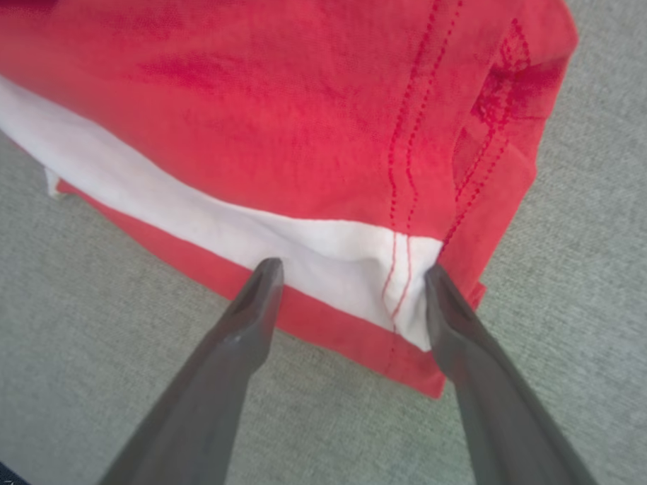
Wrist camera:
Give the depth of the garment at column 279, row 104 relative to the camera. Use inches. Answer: 4
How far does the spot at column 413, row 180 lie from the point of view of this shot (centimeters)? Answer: 10
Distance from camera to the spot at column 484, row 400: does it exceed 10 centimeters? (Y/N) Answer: N
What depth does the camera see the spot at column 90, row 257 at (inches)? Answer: 5
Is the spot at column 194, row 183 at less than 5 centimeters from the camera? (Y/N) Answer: N
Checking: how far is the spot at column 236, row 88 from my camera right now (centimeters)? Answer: 11
